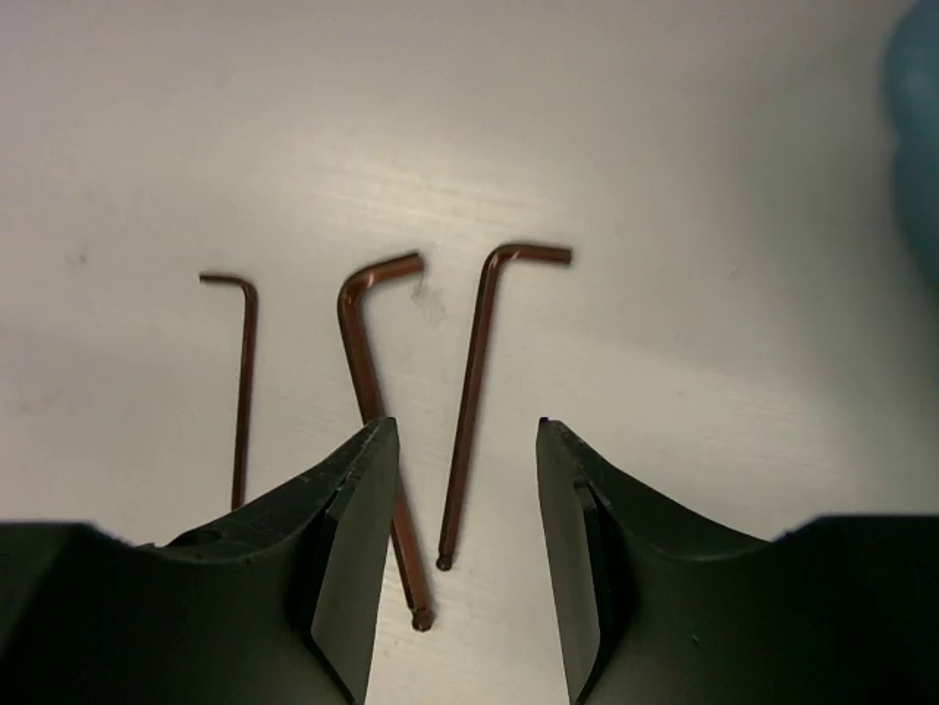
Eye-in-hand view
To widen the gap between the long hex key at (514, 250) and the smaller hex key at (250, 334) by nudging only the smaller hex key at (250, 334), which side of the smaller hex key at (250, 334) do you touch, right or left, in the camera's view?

right

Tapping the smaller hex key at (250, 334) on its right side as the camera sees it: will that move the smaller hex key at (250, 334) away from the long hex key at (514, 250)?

yes

